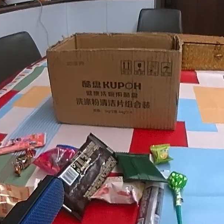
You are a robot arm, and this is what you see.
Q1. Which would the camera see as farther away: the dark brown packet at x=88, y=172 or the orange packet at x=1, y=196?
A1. dark brown packet

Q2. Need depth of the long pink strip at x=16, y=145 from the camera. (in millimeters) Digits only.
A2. 379

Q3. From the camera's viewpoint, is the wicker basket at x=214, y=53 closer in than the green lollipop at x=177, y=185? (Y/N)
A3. N.

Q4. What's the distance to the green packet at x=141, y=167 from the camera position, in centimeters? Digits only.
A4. 29.0

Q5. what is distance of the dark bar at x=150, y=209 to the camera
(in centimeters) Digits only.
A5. 23.9

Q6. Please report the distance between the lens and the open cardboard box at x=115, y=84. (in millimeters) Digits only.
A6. 375

